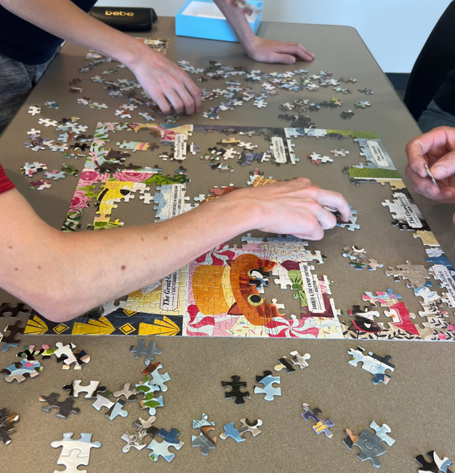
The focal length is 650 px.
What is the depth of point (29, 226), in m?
0.48
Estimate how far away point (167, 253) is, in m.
0.54
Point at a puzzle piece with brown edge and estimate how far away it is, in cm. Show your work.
Location: (59, 405)
Edges: (38, 399), (79, 412)
Span in pixels = sqrt((79 - 38)**2 + (412 - 399)**2) = 43 px
Physical span ~ 3.2 cm
Distance = focal length * physical span / span in pixels = 650 * 3.2 / 43 = 48.4 cm
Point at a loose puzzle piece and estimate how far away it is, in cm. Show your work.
Location: (369, 443)
Edges: (343, 442), (392, 444)
Span in pixels = sqrt((392 - 343)**2 + (444 - 442)**2) = 49 px
Physical span ~ 3.6 cm
Distance = focal length * physical span / span in pixels = 650 * 3.6 / 49 = 47.8 cm
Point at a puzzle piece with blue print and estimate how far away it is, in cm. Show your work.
Location: (268, 386)
Edges: (263, 372), (273, 399)
Span in pixels = sqrt((273 - 263)**2 + (399 - 372)**2) = 29 px
Physical span ~ 2.3 cm
Distance = focal length * physical span / span in pixels = 650 * 2.3 / 29 = 51.6 cm
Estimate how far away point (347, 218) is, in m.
0.65
